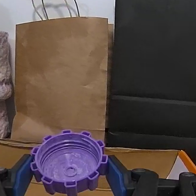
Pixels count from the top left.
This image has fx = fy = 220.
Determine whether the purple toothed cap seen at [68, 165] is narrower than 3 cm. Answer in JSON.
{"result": false}
